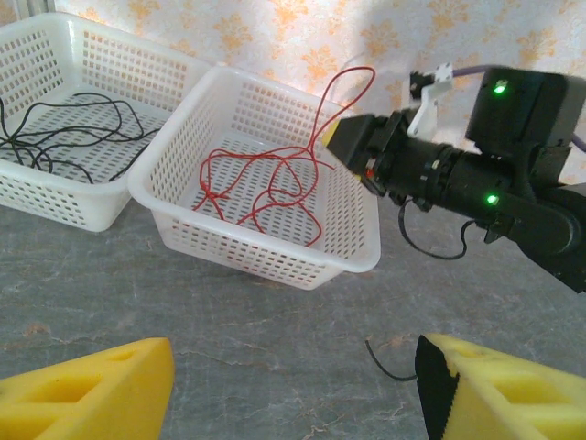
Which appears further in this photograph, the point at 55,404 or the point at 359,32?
the point at 359,32

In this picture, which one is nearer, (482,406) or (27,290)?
(482,406)

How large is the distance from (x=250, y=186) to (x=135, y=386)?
1.551 ft

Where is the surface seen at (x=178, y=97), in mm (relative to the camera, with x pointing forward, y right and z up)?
(593, -183, 204)

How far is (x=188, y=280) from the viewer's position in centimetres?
40.8

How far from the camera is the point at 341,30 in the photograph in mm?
530

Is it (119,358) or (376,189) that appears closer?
(119,358)

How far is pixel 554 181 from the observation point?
286mm

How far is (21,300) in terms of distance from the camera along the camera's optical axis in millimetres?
340

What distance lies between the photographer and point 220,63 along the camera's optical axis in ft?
1.91

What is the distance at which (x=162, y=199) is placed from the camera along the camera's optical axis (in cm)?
40.7

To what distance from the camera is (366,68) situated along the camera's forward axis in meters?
0.56

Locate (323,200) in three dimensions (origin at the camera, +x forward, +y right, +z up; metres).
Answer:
(0.565, 0.055, 0.032)

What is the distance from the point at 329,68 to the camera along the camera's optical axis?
568 millimetres

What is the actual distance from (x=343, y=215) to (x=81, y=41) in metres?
0.49

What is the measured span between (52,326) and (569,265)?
42.4cm

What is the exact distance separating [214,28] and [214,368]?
481mm
